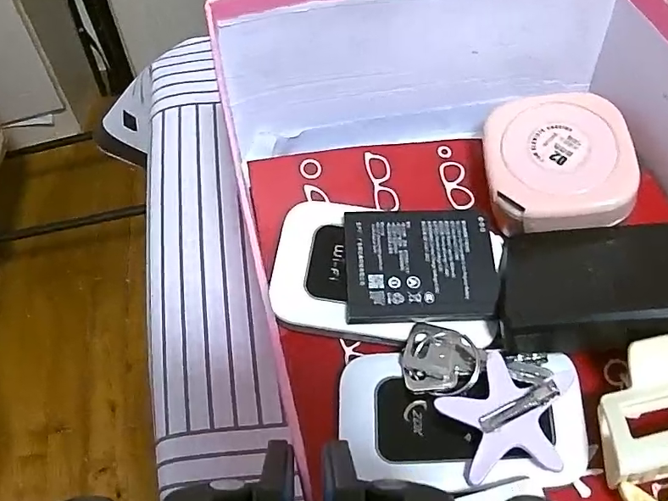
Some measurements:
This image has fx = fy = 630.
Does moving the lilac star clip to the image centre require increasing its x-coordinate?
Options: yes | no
no
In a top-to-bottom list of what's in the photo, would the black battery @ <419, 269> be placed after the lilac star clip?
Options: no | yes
no
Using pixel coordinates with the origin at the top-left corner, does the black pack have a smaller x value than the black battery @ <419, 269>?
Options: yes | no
no
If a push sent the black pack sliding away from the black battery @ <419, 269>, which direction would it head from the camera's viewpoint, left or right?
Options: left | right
right
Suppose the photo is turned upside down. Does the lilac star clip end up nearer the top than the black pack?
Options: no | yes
yes
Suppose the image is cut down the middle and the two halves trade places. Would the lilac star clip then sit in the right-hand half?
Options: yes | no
no
